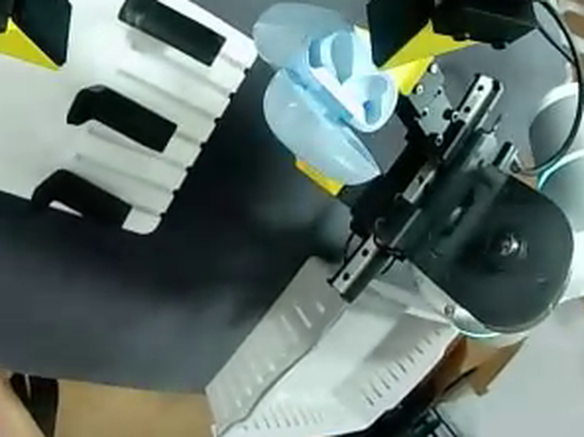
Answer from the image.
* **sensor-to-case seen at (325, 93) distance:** 0.120 metres.
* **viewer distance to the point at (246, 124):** 0.302 metres.
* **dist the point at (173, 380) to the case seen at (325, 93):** 0.402 metres.
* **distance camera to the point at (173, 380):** 0.428 metres.
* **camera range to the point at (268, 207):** 0.358 metres.
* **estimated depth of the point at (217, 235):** 0.344 metres.
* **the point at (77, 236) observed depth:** 0.274 metres.
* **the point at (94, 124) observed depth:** 0.233 metres.
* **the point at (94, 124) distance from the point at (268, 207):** 0.167 metres.
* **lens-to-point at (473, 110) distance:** 0.190 metres.
